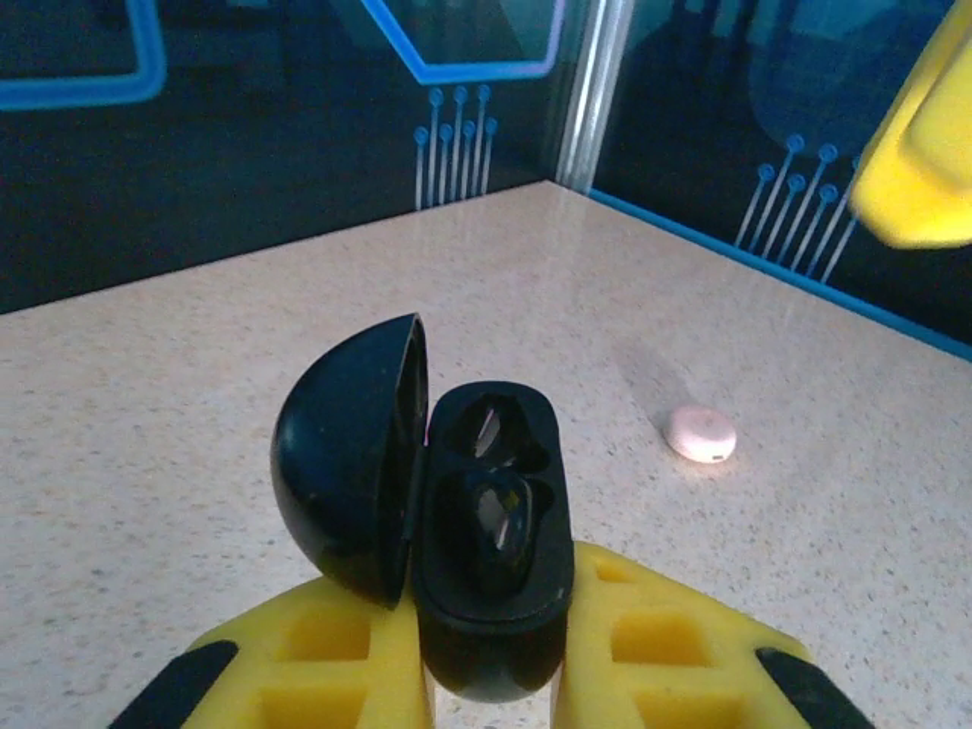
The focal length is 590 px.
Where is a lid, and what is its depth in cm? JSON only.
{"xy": [348, 463], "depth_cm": 6.5}
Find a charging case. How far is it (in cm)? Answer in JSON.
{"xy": [489, 656], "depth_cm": 6.7}
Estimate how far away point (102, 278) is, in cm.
48.2
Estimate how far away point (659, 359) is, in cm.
50.0
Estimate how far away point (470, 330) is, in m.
0.50
